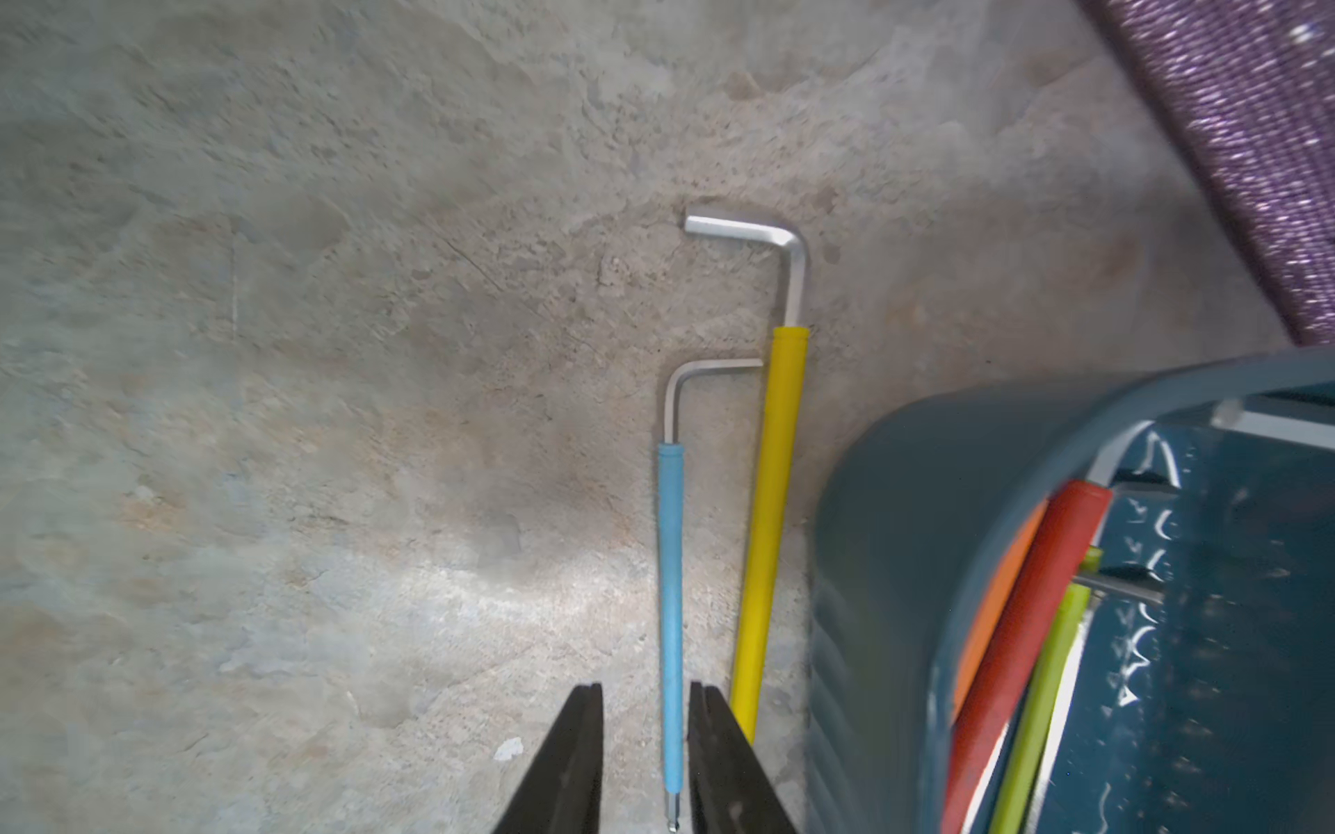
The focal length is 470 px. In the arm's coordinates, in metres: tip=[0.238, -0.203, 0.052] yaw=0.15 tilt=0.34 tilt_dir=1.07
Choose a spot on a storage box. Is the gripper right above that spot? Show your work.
Storage box: pixel (904, 577)
Going straight down, the gripper lands at: (624, 580)
Gap right in the picture ≈ 0.050 m
Gap up in the picture ≈ 0.022 m
Picture right, in the arm's axes = (cos(yaw), sin(yaw)) = (cos(0.15), sin(0.15)) = (0.989, 0.149)
Picture up, in the arm's axes = (-sin(yaw), cos(yaw)) = (-0.149, 0.989)
Move = gap right × picture right + gap up × picture up = 0.050 × (0.989, 0.149) + 0.022 × (-0.149, 0.989) = (0.046, 0.029) m
Target = tip + move = (0.238, -0.203) + (0.046, 0.029) = (0.284, -0.174) m
Length of the move = √(0.046² + 0.029²) = 0.054 m
Lined up (within 0.02 m)? 0.054 ≥ 0.02, so no
